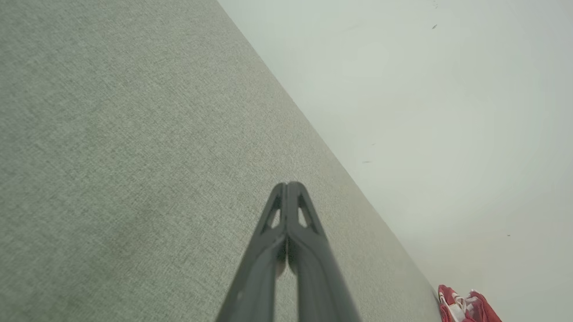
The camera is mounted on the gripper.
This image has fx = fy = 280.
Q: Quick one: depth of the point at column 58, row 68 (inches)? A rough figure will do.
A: 7
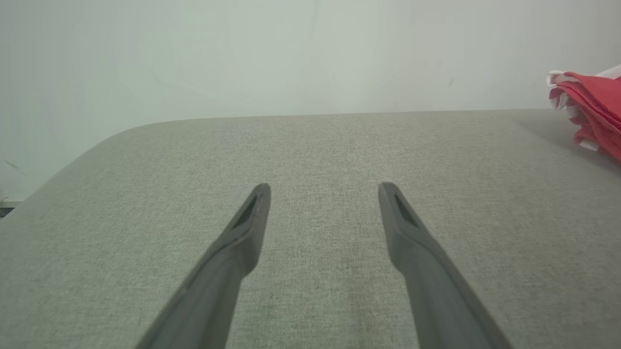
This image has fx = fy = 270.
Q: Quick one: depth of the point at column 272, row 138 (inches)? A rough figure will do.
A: 13
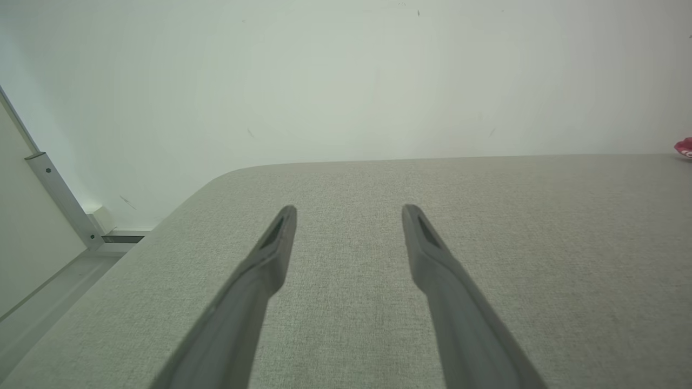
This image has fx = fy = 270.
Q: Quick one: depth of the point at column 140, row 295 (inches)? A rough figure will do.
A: 10
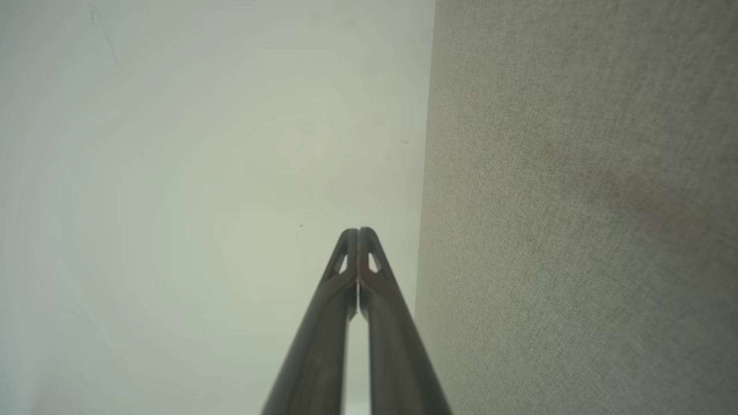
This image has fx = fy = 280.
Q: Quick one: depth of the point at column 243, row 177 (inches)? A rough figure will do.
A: 18
